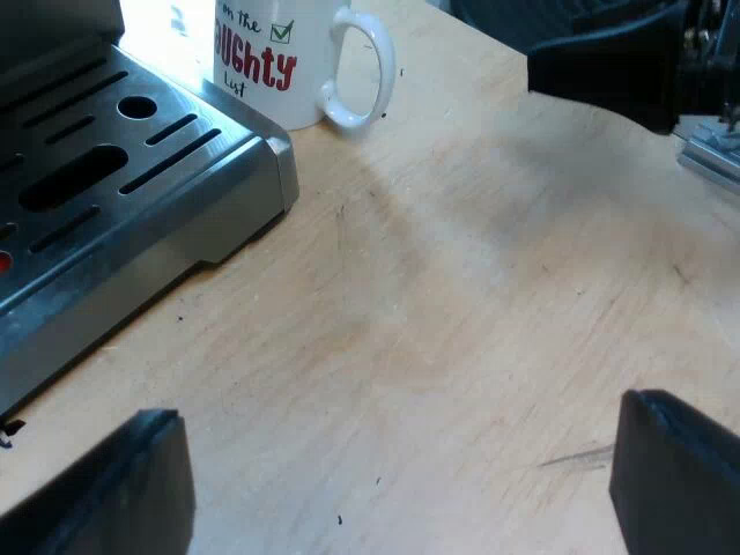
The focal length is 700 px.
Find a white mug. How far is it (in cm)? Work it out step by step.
Pixel: (279, 46)
Endpoints: (214, 64), (394, 64)
Apparent size = 394 - 214 = 180 px
Physical size: about 11.3 cm
Distance from the camera = focal length * physical size / apparent size = 700 * 11.3 / 180 = 43.9 cm
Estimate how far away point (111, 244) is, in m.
0.300
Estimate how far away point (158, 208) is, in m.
0.317
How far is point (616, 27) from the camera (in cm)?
32.4
